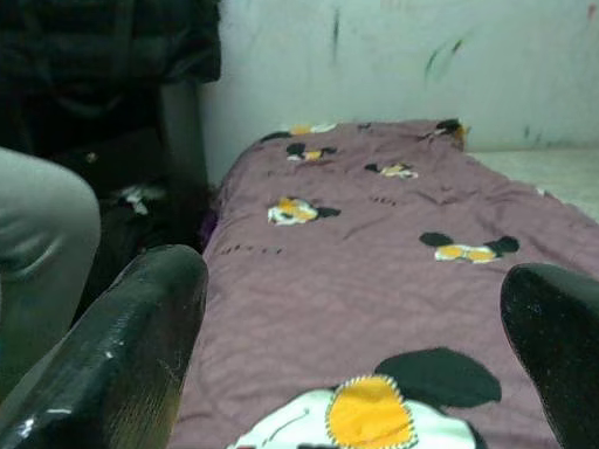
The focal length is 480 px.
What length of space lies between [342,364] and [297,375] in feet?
0.147

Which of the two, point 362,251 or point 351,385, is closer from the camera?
point 351,385

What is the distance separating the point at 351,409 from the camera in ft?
1.231

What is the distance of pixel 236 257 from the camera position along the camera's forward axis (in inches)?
28.09

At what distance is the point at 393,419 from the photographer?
360mm

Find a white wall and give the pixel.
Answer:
[453, 47]

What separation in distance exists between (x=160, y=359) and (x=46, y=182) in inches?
26.03

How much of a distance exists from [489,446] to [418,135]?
1.106 metres

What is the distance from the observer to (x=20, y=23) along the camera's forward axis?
0.942m

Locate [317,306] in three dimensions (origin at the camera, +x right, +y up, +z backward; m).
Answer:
(0.021, -0.096, -0.551)

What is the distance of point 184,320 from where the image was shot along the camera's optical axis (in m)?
0.088

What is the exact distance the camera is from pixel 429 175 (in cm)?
104.9

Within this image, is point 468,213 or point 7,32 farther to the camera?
point 7,32

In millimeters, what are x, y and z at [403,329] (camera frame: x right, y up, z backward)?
(109, -110, -492)

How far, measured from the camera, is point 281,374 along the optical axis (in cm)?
43.3

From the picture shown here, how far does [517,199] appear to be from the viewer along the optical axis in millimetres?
862

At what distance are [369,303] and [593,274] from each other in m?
0.283

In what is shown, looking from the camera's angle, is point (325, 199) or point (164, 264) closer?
point (164, 264)
